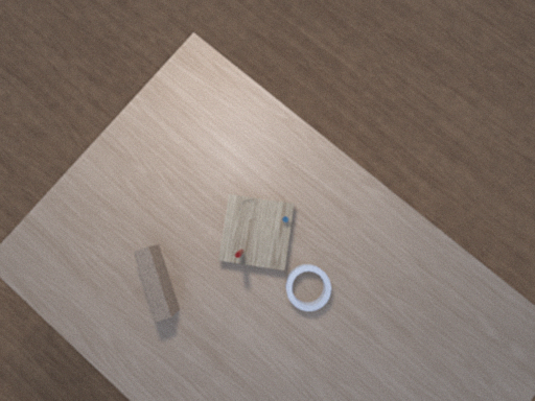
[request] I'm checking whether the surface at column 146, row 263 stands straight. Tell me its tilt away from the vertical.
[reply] 89 deg
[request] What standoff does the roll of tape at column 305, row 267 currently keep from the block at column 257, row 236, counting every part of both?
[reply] 1.6 cm
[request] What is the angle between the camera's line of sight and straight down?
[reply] 5 deg
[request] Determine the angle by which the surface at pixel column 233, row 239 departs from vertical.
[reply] 90 deg
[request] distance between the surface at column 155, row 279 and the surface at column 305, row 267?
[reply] 33.2 cm
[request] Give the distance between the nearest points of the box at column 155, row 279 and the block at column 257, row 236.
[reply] 12.7 cm
